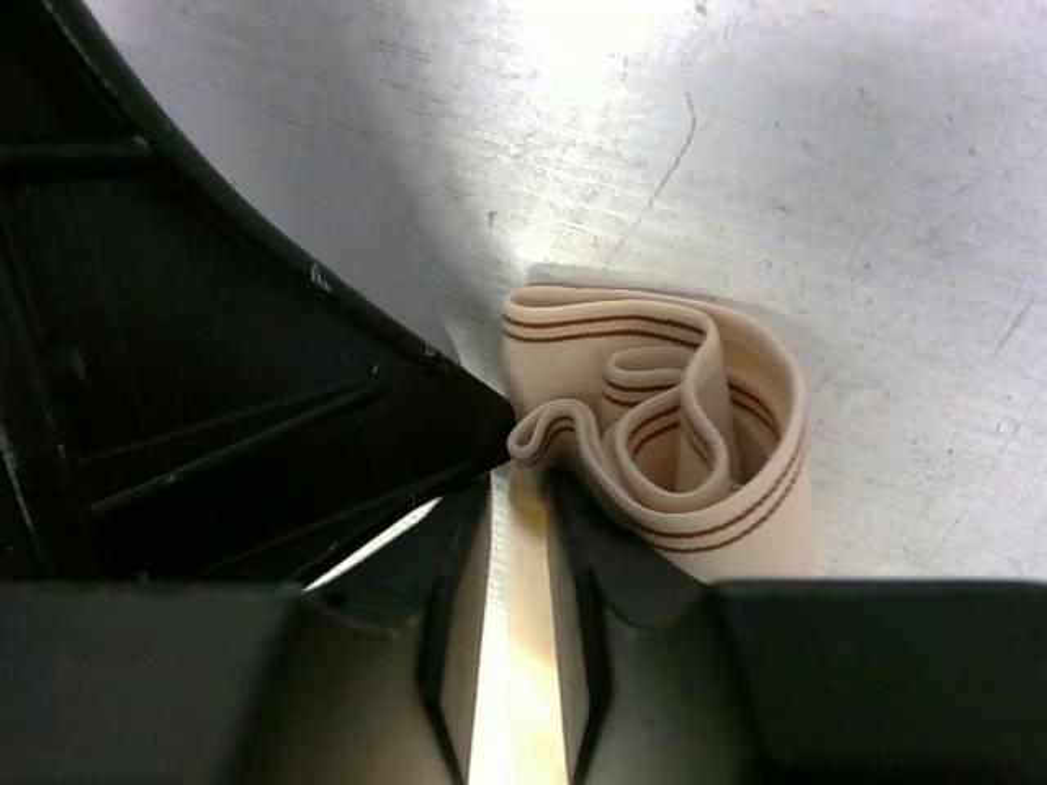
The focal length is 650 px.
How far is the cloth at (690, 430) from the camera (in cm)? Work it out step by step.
Physical span ≈ 5.6 cm
Endpoints: (509, 437), (803, 426)
Span in pixels = √((803 − 509)² + (437 − 426)²) = 294 px
Depth = focal length × physical span / span in pixels = 650 × 5.6 / 294 = 12.4 cm
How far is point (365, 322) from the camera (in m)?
0.103
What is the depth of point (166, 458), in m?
0.086
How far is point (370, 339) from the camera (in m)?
0.106
